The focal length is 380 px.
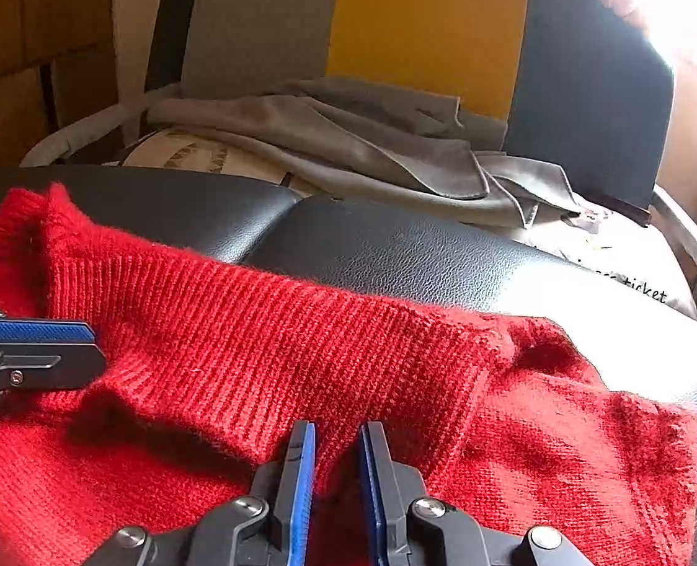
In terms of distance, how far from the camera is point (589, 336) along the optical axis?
0.210 meters

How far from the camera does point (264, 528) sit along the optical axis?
68 millimetres

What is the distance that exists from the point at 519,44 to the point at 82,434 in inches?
33.64

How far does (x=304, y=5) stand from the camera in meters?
0.672

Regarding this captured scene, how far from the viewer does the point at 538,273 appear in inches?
10.09

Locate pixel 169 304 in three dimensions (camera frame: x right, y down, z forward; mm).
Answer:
(-72, 7, 144)

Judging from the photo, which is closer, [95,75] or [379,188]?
[379,188]

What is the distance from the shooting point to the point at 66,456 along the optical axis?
0.097 metres

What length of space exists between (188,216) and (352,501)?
0.783 ft

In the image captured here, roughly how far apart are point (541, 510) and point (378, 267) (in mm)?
167

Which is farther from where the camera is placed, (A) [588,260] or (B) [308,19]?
(B) [308,19]

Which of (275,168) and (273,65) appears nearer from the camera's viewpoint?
(275,168)

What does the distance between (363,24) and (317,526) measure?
834 mm

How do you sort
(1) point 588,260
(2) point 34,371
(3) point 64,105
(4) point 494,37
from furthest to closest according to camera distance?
(3) point 64,105, (4) point 494,37, (1) point 588,260, (2) point 34,371

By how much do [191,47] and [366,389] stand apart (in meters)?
0.977

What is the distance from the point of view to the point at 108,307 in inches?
5.69

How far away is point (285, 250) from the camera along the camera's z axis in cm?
24.4

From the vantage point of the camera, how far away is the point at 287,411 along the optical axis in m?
0.118

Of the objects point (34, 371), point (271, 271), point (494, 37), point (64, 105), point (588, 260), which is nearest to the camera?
point (34, 371)

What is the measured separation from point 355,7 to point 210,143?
1.379 ft

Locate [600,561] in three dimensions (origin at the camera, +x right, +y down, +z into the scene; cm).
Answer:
(8.6, 8.7, 8.1)

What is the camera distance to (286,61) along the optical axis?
2.402 ft

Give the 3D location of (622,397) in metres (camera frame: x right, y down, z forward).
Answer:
(0.128, 0.048, 0.139)
